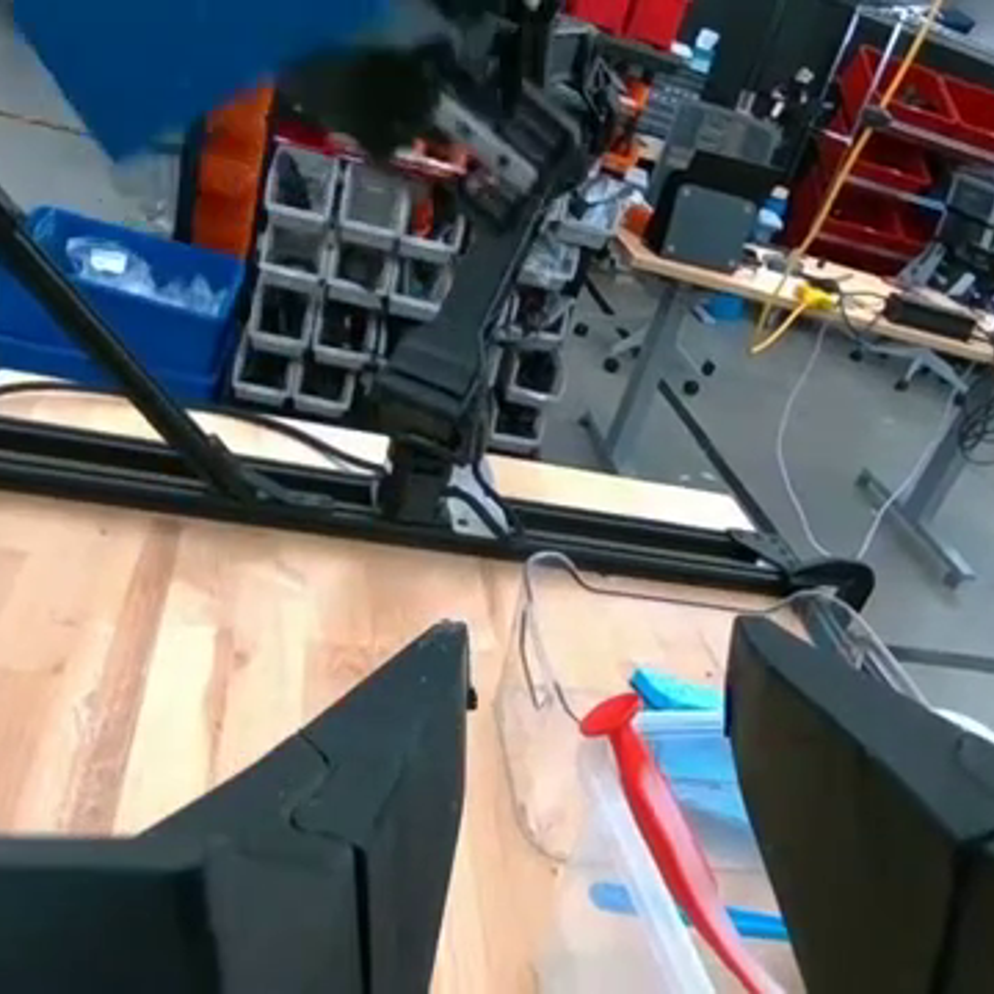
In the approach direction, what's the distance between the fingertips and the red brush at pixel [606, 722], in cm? 22.7
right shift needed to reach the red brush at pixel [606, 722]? yes
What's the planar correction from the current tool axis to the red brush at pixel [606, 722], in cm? 3.3 right / 16.5 down
